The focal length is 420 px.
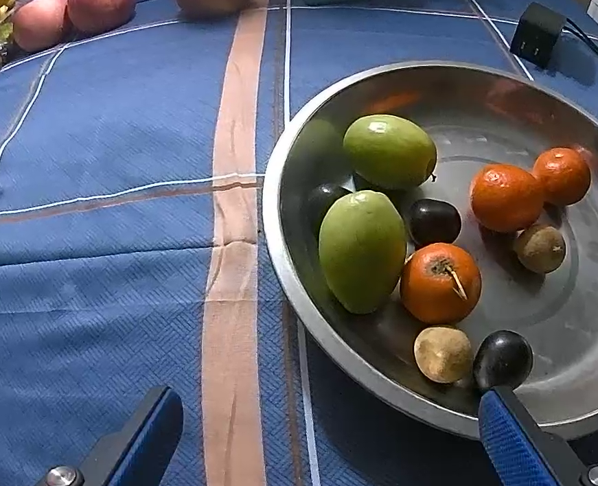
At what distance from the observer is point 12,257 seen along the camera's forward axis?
0.221 metres

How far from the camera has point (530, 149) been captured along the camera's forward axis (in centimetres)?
24.4

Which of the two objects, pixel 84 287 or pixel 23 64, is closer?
pixel 84 287

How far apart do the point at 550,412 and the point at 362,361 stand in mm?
85

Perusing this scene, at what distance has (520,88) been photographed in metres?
0.241

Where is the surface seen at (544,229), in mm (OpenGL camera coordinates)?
(121, 9, -184)

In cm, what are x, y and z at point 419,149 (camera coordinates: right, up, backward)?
(6.0, 4.7, -20.2)

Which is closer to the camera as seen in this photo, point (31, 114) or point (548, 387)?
point (548, 387)

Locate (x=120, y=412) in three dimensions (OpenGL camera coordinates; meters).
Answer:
(-0.083, -0.075, -0.169)

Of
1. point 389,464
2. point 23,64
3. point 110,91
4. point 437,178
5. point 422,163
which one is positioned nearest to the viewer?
point 389,464

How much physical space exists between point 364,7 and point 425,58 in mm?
104

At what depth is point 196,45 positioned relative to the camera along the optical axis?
12.83 inches

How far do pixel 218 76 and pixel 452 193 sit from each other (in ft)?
0.617

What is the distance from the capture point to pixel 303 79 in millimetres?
287

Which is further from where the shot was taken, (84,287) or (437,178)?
(437,178)

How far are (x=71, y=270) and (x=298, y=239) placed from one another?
5.17 inches

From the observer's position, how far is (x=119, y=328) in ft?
0.630

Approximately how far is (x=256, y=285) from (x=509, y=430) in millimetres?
139

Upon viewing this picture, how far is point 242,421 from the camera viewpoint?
165 millimetres

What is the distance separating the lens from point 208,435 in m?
0.163

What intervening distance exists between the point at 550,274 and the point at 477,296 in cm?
6.4

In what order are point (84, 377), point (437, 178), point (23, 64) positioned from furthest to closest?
point (23, 64) → point (437, 178) → point (84, 377)

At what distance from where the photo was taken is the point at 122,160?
25.4 cm
